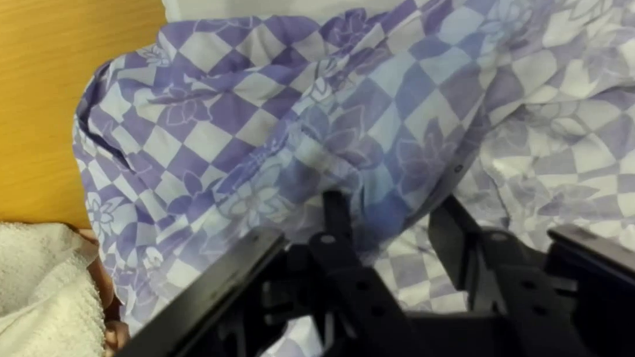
1. What's the as-the-crow-flies distance from the spot at [104, 154] to the spot at [28, 134], in inches?
7.1 inches.
2. Give the depth of the spot at [104, 154] relative to the camera. Answer in inches.
7.9 inches.
3. the depth at the spot at [401, 334], in inches?
3.1 inches.
4. Can you tell how far the spot at [28, 134] is from the camera, in inches?
13.0 inches.
